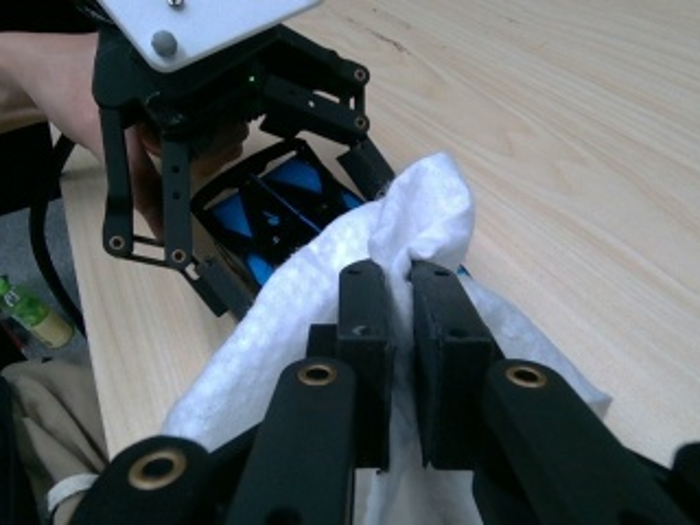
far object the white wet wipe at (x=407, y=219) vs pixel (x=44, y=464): pixel (x=44, y=464)
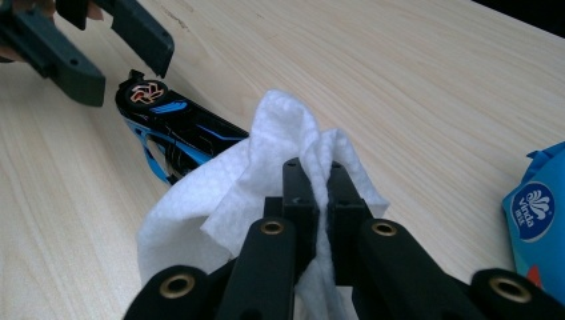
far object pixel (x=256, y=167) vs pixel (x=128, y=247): pixel (x=128, y=247)
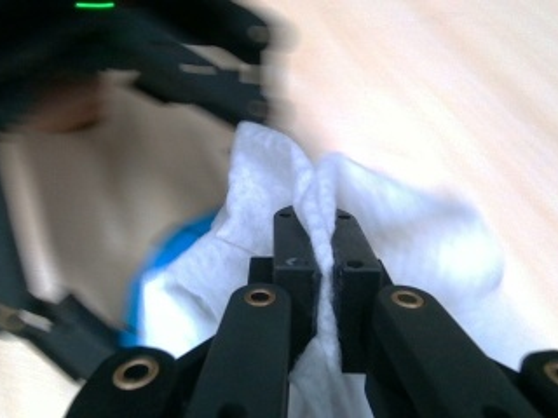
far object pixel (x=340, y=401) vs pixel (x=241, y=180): pixel (x=241, y=180)
